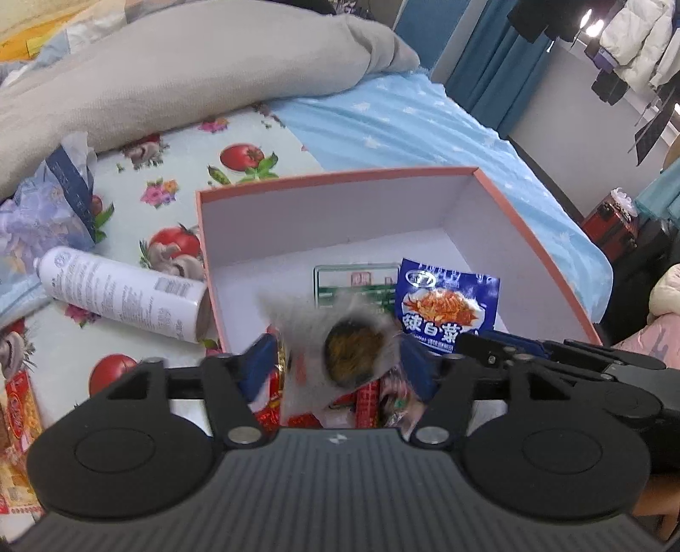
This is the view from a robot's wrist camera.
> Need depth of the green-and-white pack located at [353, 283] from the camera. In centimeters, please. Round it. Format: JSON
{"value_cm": 33}
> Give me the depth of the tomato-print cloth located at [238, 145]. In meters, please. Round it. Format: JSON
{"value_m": 0.46}
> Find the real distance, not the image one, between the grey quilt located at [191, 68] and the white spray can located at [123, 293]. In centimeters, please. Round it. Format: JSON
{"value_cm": 42}
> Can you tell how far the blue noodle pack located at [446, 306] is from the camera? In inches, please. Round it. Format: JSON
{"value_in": 12}
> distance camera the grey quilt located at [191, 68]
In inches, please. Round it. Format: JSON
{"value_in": 17}
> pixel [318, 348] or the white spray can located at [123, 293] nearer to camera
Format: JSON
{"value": "pixel [318, 348]"}
